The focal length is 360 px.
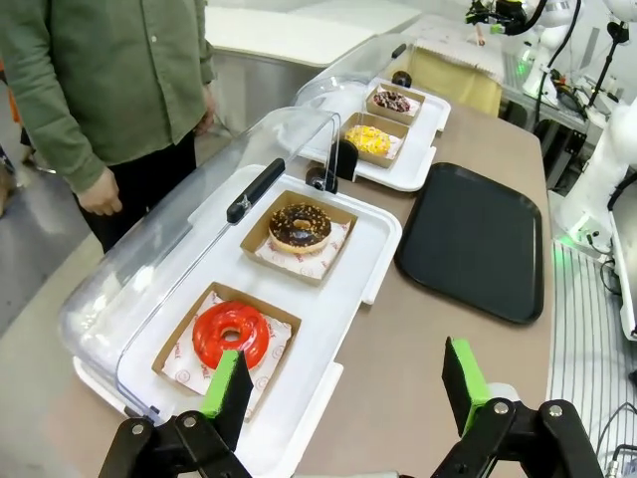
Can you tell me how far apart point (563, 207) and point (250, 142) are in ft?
2.828

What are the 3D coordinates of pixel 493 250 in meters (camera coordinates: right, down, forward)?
(0.309, 0.011, 0.588)

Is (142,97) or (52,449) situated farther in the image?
(142,97)

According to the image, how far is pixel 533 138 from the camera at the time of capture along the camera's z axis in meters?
0.906

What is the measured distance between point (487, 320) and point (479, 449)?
1.556 feet

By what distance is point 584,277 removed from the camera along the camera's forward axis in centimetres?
76.3

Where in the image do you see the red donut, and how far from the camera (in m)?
(230, 334), 0.422 m

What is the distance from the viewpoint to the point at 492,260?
572 millimetres

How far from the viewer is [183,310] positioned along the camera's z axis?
1.499ft

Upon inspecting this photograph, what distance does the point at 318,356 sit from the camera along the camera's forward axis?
0.434 metres

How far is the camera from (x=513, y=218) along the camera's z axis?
65.2cm

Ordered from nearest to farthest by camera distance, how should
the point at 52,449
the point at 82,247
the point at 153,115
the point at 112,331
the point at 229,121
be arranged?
the point at 112,331 → the point at 52,449 → the point at 153,115 → the point at 82,247 → the point at 229,121

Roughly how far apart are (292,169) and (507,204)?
0.446 m

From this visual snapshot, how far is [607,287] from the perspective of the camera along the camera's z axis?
0.750 metres

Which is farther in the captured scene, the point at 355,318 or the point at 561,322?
the point at 561,322

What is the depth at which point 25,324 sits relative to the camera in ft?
3.944

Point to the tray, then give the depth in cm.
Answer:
(473, 240), 59.9 cm

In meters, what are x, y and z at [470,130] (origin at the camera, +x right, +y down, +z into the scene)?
(0.403, -0.300, 0.867)

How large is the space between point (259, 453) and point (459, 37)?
7.307ft
